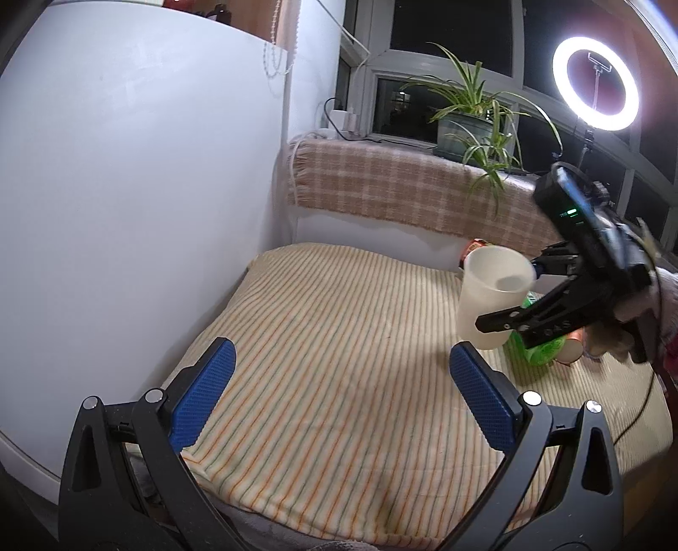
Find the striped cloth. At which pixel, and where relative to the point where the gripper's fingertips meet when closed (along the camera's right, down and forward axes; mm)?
(339, 339), offset (0, 49, 170)

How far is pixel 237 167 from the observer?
1.194 feet

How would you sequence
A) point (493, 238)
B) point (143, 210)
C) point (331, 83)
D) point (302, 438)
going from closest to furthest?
point (302, 438) < point (143, 210) < point (493, 238) < point (331, 83)

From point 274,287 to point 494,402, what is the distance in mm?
341

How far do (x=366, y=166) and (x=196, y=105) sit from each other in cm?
31.0

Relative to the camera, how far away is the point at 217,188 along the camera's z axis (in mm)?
334

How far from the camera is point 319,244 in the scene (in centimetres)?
51.2

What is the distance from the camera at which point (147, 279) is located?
241mm

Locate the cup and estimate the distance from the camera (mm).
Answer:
(492,297), 210 mm

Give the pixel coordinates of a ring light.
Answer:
[596,83]

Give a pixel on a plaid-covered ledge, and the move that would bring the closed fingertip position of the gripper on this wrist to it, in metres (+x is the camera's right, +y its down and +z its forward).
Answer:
[403,191], offset (0.117, -0.177, 0.327)

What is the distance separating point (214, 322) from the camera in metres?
0.298

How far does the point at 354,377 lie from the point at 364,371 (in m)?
0.013

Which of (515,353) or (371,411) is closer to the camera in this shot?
(371,411)

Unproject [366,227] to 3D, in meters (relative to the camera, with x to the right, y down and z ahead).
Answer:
(0.053, -0.082, 0.516)

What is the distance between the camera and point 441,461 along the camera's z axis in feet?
0.568

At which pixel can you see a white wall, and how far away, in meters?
(127, 191), 0.188 meters

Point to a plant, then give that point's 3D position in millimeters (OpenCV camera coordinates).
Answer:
[470,123], at (283, -313, 450)

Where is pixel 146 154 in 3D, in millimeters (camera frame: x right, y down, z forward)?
(-202, -118, 198)

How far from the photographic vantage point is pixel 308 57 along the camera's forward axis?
433 mm

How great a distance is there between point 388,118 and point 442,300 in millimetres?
1017

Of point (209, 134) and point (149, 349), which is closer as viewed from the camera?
point (149, 349)

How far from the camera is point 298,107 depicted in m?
0.471
